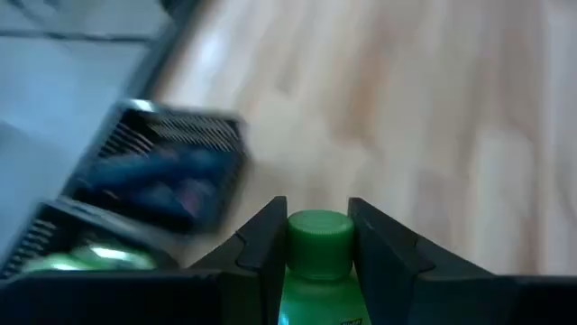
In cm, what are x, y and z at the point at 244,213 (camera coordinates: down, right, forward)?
(4.4, -4.2, 26.7)

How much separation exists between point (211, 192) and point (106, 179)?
0.323 ft

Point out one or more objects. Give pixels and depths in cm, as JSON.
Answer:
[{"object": "small green bottle", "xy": [315, 262], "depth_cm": 8.5}]

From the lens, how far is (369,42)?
308 mm

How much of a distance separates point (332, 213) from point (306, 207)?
0.157 metres

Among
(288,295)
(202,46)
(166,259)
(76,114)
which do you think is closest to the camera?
(288,295)

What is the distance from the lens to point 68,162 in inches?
63.71

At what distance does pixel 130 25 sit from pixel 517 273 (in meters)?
2.490

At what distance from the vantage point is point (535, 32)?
26.0 cm

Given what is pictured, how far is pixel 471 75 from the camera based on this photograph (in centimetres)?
26.1

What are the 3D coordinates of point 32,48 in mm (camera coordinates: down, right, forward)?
(-933, -2061, 2307)

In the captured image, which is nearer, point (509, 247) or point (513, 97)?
point (509, 247)

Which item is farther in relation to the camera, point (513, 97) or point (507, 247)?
point (513, 97)

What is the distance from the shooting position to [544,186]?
0.210m

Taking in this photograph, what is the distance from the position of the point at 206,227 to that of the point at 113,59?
2149 millimetres

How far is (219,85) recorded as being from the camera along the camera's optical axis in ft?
1.128

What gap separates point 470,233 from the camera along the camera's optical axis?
0.211m

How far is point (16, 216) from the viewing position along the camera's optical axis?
1561mm
